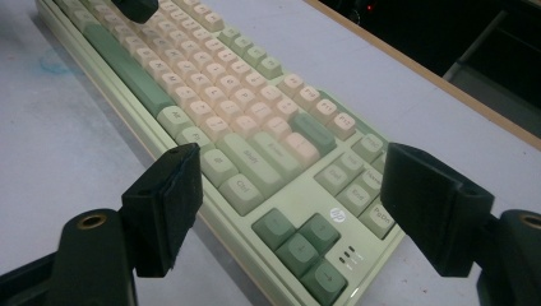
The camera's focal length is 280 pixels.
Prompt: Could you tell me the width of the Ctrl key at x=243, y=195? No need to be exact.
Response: approximately 23 mm

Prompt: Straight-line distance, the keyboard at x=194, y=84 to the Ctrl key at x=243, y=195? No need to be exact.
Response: approximately 104 mm

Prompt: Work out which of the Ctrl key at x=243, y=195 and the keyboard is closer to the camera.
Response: the Ctrl key

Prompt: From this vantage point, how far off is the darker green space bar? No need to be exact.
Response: approximately 202 mm

